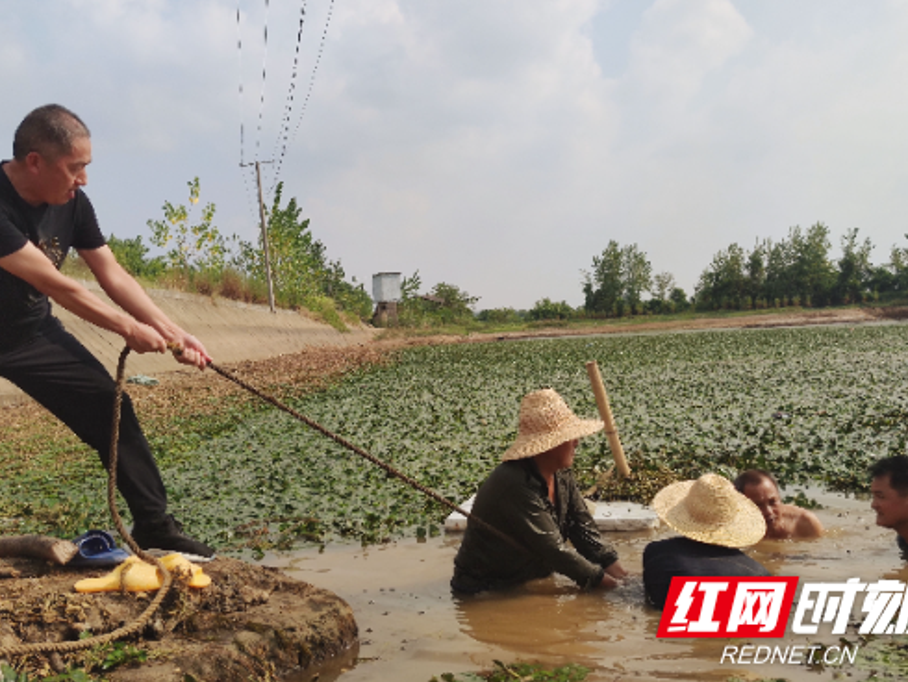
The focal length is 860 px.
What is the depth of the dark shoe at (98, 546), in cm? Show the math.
Edges: (73, 556), (128, 556)
Real size across the line of sight ≈ 29.7 cm
Size in pixels = 128 - 73 = 55 px
Distance from the camera = focal length * real size / size in pixels = 860 * 29.7 / 55 = 464.4 cm
